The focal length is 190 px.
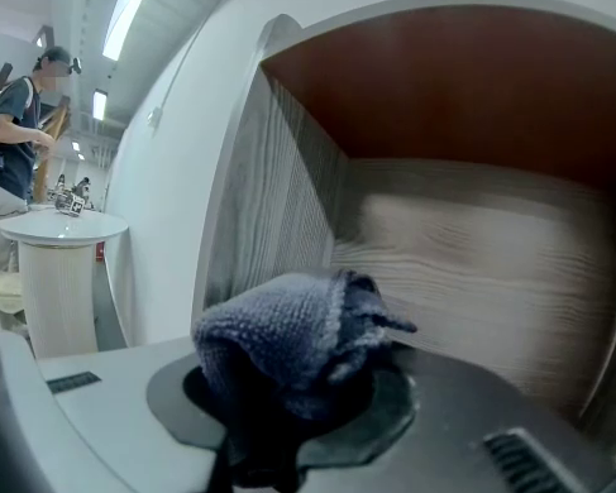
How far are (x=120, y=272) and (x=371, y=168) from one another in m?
1.420

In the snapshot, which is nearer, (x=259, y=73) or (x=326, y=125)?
(x=259, y=73)

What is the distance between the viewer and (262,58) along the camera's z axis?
2.89 inches

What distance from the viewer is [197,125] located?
1.360 feet

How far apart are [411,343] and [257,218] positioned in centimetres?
16.5

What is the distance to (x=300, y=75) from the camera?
0.272 feet

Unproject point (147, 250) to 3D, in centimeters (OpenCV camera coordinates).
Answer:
(-57.5, 2.5, 55.4)

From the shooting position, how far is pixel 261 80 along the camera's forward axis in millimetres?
80

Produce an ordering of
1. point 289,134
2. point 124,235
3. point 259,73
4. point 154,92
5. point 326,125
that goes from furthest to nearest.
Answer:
point 154,92
point 124,235
point 326,125
point 289,134
point 259,73

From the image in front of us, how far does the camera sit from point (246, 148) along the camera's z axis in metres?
0.085

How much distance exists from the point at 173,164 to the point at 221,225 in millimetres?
590

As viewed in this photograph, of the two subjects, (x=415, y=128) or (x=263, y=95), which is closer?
(x=263, y=95)

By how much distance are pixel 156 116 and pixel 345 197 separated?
112.5cm

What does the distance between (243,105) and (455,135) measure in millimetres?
141

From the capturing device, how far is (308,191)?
138 millimetres

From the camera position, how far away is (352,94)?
0.306 feet

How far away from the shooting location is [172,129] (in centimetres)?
53.7

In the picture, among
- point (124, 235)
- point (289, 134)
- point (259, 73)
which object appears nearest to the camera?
point (259, 73)

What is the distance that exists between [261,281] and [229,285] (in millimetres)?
24

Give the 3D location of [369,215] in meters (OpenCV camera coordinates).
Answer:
(0.060, -0.029, 0.179)

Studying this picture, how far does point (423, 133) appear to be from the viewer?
0.116 metres

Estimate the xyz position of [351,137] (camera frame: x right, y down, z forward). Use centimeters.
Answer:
(3.8, -9.1, 14.5)
